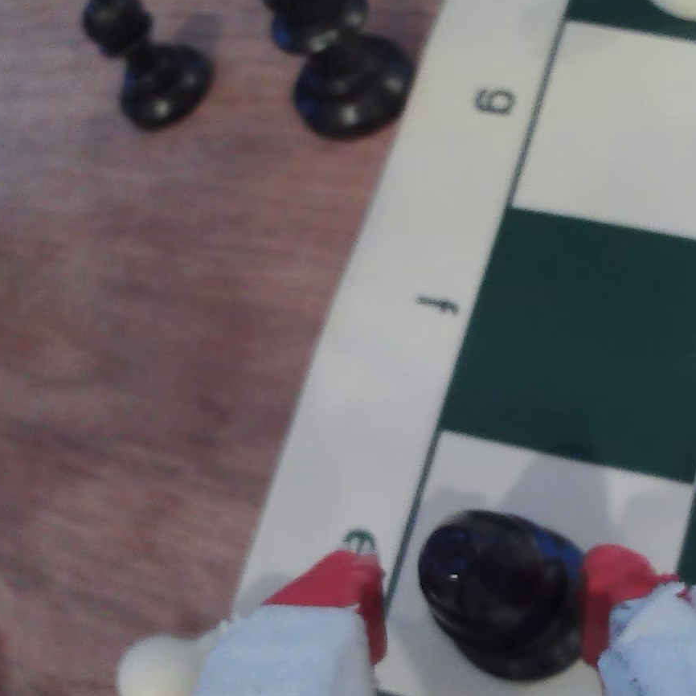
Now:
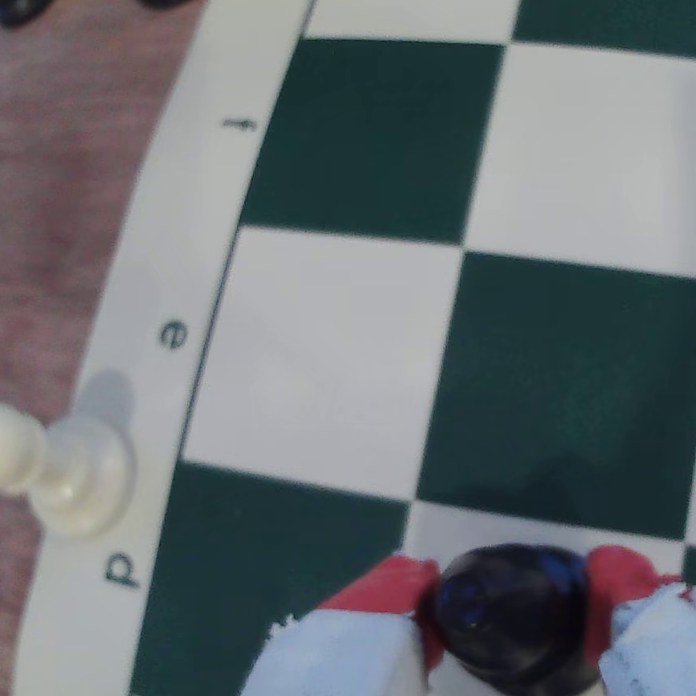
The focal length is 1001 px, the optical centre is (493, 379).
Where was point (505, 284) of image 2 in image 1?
out of view
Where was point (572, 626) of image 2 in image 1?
on the gripper
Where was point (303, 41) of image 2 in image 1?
[511, 210]
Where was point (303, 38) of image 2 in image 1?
[511, 206]
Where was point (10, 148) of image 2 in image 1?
[150, 282]
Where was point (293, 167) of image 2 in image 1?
[503, 366]
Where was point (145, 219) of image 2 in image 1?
[323, 401]
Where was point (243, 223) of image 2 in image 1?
[443, 426]
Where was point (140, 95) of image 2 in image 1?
[313, 245]
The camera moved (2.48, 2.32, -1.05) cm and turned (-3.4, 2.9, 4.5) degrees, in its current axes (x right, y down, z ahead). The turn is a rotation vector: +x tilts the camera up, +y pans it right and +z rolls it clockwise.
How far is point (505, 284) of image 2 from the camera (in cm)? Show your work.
In image 1: out of view, so can't triangulate
Depth ≈ 13.8 cm
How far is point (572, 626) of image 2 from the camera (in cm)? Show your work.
In image 1: it moves with the camera, so can't triangulate
Depth ≈ 10.7 cm
